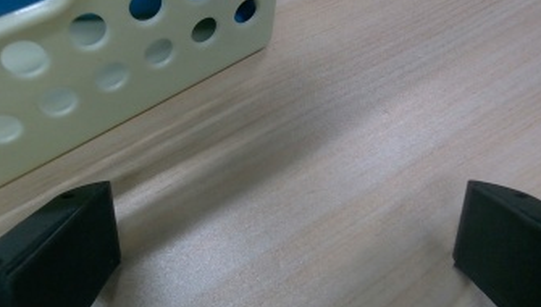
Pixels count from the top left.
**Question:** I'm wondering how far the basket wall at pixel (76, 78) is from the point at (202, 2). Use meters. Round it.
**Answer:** That's roughly 0.04 meters.

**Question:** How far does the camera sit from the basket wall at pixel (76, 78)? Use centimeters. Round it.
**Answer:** Estimated at 9 centimeters.

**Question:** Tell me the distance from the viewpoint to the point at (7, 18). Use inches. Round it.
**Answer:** Its depth is about 3 inches.

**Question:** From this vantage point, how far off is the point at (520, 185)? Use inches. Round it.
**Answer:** It's roughly 4 inches from the lens.

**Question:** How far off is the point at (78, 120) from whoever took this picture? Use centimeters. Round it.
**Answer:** Around 10 centimeters.

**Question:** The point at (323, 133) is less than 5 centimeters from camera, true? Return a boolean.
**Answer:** false

